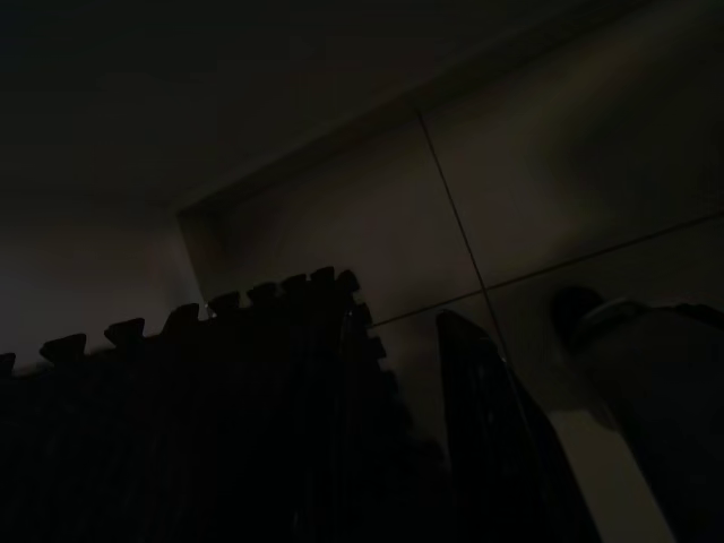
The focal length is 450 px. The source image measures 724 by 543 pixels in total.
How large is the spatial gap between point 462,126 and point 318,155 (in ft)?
0.727

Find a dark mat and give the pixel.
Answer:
(169, 431)

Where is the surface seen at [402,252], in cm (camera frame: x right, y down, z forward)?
(6.1, -2.9, 70.1)

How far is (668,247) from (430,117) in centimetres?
36.4

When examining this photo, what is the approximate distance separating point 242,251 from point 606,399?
69.5 cm

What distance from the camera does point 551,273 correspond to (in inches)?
24.55

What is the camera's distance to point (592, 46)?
23.11 inches

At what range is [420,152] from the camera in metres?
0.678

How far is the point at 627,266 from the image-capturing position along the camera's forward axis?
1.936ft

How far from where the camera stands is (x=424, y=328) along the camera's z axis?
0.700 meters

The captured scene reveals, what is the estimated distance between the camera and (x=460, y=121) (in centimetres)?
65.2

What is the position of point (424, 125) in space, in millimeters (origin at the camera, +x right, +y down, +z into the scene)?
(93, -219, 674)

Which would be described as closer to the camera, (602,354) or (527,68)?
(602,354)

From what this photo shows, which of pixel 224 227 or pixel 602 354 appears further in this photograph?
pixel 224 227

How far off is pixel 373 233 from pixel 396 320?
14.2 cm

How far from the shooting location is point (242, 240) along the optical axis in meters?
0.834

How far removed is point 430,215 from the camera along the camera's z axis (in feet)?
2.235

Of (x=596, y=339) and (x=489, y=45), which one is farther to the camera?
(x=489, y=45)
